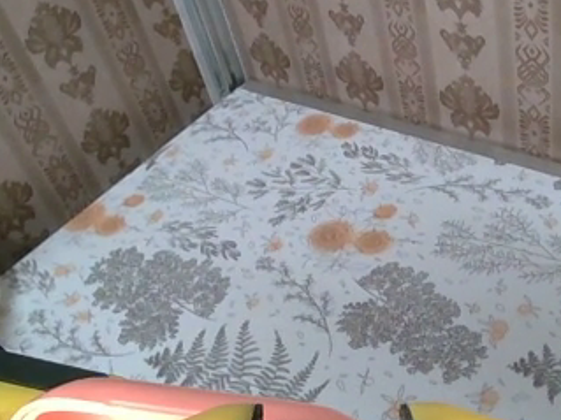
depth from camera for the spot at pixel (491, 69) 632 mm
Looking at this photo, what's the depth of the spot at pixel (138, 347)? 592 mm
i need the depth for the spot at pixel (484, 95) 660 mm
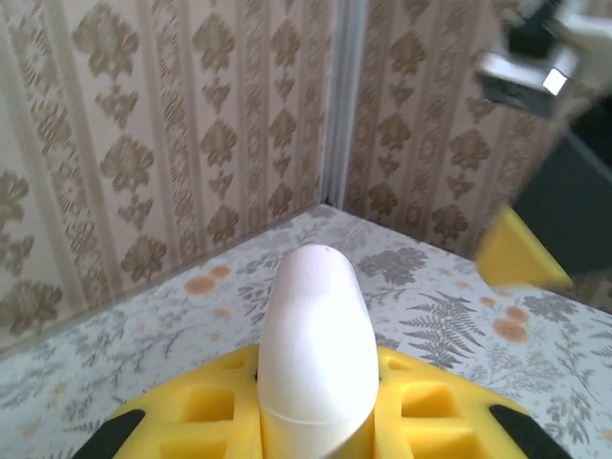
depth from camera for the spot at pixel (380, 219) 782 mm
Looking at this photo, what's the depth of the spot at pixel (487, 119)? 587 mm
i need the depth for the spot at pixel (76, 28) 363 mm
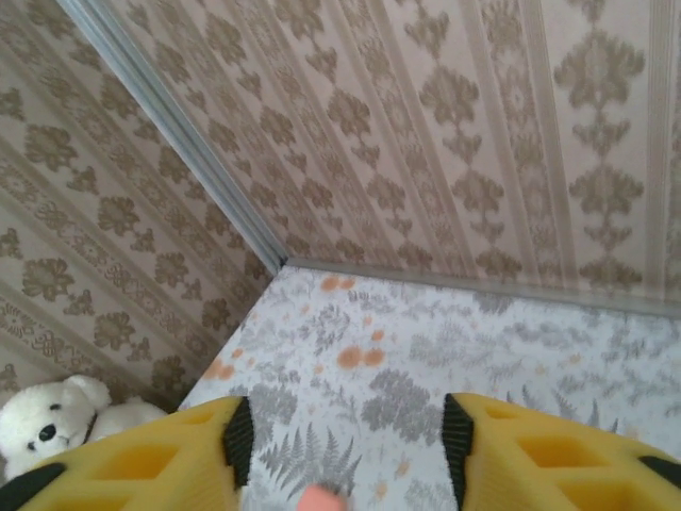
depth from camera for the spot at pixel (590, 213) 470 mm
Looking at this photo, what's the depth of the spot at pixel (264, 147)? 690 mm
i need the depth for the spot at pixel (34, 240) 605 mm
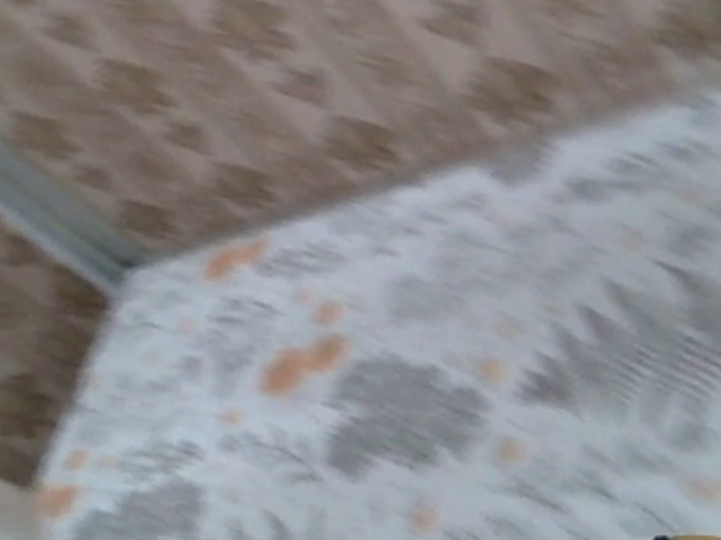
depth from camera for the spot at pixel (543, 398) 496 mm
Looking at this photo, what's the depth of the spot at pixel (647, 448)? 440 mm
i need the depth for the spot at pixel (252, 498) 596 mm
